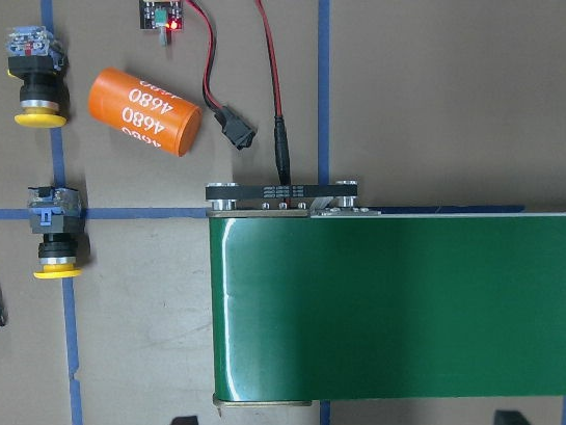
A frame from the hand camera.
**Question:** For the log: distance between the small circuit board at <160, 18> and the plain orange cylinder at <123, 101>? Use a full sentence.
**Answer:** Measured in 3D, the distance from the small circuit board at <160, 18> to the plain orange cylinder at <123, 101> is 8.5cm.

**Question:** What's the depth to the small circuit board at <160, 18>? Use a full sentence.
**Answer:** The z-distance from the camera to the small circuit board at <160, 18> is 40.8cm.

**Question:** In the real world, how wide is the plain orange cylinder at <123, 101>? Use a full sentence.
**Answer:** The plain orange cylinder at <123, 101> is roughly 4.5cm across.

